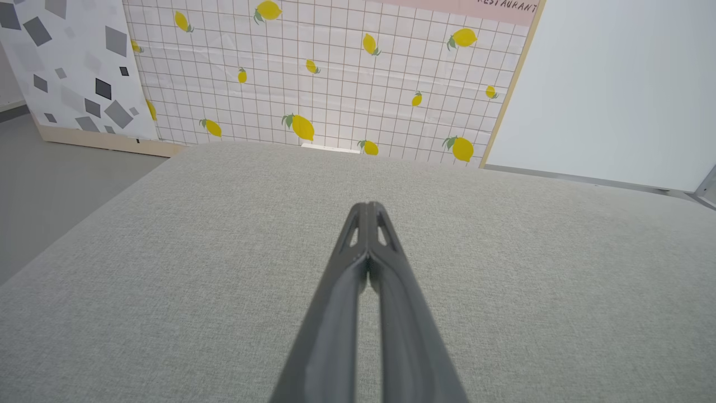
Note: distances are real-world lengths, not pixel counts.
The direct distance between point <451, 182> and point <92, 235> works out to 47.2 cm.
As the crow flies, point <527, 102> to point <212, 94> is 117.7 cm.
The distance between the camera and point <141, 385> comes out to 17.8 cm.
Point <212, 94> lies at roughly 95.1 cm from the camera.
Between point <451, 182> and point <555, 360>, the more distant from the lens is point <451, 182>.
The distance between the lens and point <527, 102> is 104.7 cm.
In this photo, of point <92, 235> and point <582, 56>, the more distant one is point <582, 56>.
